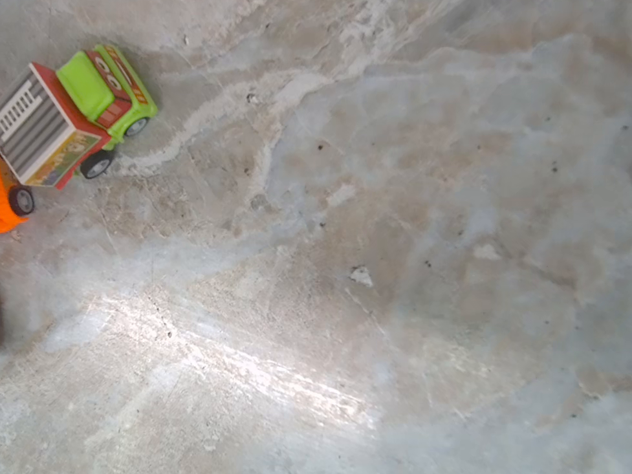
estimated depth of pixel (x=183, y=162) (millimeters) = 171
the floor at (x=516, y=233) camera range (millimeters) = 167
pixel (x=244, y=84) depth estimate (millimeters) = 167
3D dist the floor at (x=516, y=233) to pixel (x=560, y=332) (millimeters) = 37
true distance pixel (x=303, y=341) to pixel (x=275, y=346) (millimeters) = 12
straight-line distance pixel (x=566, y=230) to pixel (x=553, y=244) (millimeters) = 6
